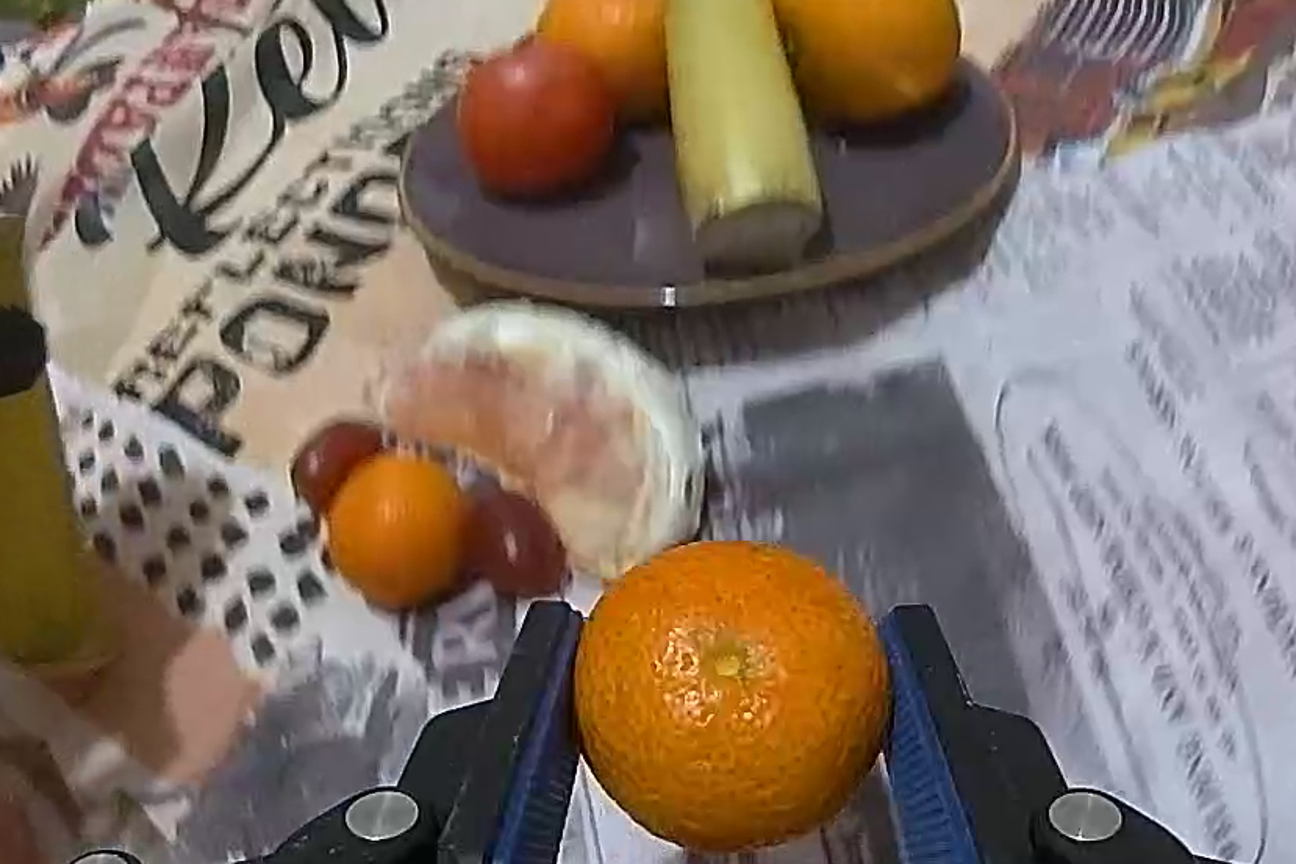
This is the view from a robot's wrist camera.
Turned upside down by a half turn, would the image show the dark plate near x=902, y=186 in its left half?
Yes.
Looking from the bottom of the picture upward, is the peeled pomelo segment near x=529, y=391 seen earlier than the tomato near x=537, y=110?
Yes.
